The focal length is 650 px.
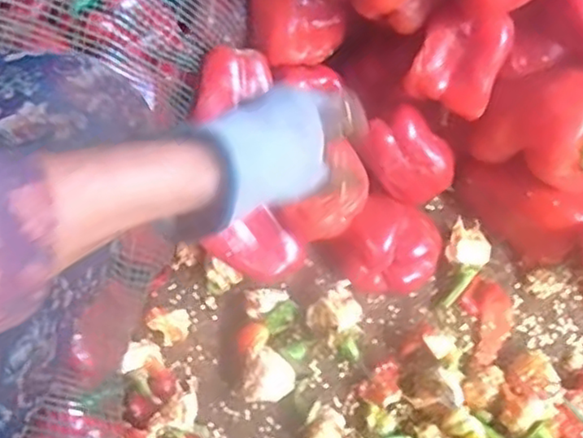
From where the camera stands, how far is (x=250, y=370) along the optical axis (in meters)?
0.527

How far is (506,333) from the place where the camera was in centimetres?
54.8

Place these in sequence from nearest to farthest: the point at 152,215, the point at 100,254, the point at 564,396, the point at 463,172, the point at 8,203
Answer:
the point at 8,203 < the point at 152,215 < the point at 100,254 < the point at 564,396 < the point at 463,172

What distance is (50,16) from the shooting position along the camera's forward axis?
0.485 metres

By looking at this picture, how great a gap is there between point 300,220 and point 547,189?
7.82 inches

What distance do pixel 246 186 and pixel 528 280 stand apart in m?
0.321

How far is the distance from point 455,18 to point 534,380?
28.7 centimetres

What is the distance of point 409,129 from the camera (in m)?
0.532

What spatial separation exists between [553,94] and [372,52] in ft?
0.524

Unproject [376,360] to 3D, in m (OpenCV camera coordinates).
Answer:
(0.074, 0.122, 0.561)

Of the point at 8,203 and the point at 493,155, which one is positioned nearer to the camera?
the point at 8,203

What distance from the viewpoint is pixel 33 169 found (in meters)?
0.292

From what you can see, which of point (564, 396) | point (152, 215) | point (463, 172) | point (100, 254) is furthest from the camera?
point (463, 172)

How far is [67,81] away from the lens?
35.5 cm

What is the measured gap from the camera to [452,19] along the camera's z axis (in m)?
0.481

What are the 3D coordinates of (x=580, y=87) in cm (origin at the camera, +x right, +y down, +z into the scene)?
(20.4, -9.3, 45.5)

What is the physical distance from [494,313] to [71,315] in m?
0.350

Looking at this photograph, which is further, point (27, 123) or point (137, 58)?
point (137, 58)

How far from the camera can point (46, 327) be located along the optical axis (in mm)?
371

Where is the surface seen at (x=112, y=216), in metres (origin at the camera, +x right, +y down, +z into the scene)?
(-0.088, -0.001, 0.320)

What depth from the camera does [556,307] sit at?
56.0 cm

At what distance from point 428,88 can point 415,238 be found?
0.125 meters

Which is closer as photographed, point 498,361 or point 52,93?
point 52,93
